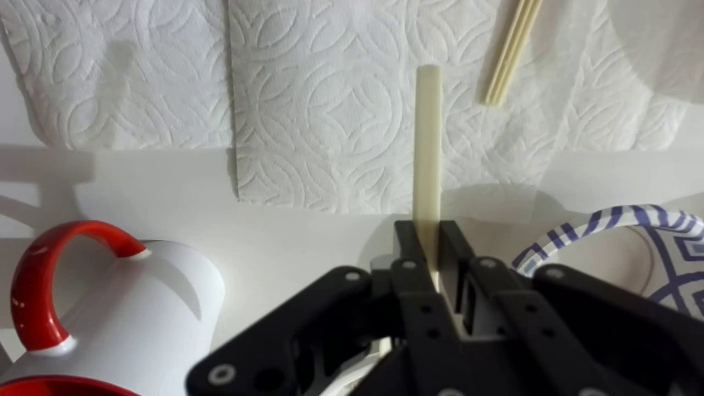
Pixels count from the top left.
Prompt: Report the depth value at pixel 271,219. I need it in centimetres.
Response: 25.6 cm

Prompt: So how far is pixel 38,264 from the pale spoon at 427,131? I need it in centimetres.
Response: 17.7 cm

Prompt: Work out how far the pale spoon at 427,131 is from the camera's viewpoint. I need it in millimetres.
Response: 157 mm

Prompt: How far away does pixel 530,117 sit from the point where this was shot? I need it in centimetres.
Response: 22.7 cm

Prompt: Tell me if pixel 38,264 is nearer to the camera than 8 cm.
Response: Nope

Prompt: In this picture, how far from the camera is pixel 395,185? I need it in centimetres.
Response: 24.5 cm

